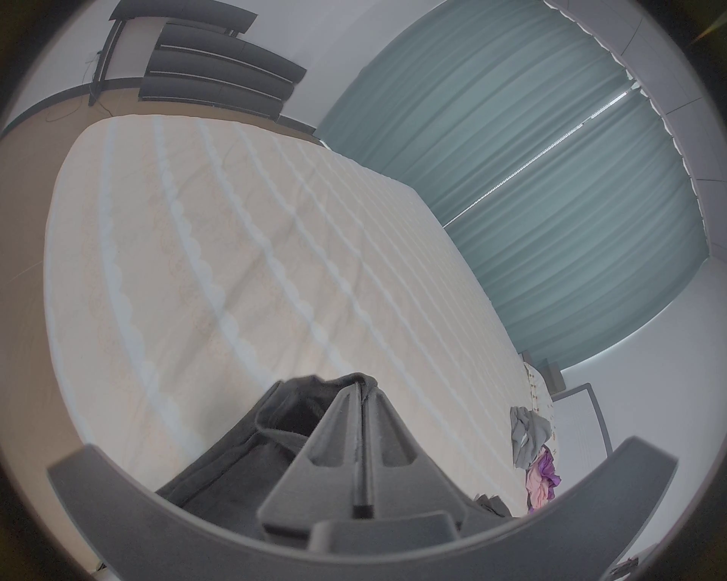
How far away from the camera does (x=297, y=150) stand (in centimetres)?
37.9

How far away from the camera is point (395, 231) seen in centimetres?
51.5

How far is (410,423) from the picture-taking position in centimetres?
22.8

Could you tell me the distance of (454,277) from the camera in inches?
28.93

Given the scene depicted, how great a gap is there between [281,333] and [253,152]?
31.9 centimetres

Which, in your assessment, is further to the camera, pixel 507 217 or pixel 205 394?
pixel 507 217

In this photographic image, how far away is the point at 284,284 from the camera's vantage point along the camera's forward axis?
206mm

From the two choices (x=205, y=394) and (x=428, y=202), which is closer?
(x=205, y=394)

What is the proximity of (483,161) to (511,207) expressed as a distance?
39.3 centimetres

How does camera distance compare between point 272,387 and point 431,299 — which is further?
point 431,299

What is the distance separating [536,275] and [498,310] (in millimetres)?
418

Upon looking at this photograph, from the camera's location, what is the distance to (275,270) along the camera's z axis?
0.20 meters

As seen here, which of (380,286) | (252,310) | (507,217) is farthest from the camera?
(507,217)

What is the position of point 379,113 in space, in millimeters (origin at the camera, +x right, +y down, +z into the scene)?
(146, -1545, 1346)

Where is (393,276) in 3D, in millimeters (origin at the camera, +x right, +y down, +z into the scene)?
(60, -28, 379)

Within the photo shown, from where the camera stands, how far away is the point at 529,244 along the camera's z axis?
1151 mm

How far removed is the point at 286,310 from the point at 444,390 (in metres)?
0.30

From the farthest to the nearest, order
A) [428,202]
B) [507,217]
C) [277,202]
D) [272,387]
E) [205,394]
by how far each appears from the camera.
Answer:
[428,202] → [507,217] → [277,202] → [272,387] → [205,394]

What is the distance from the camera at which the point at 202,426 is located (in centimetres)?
9.6

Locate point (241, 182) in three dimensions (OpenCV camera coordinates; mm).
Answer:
(-168, -150, 223)

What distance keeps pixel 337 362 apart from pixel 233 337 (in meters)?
0.11

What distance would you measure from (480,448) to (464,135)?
1770mm

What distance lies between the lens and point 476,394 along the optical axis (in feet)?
1.29
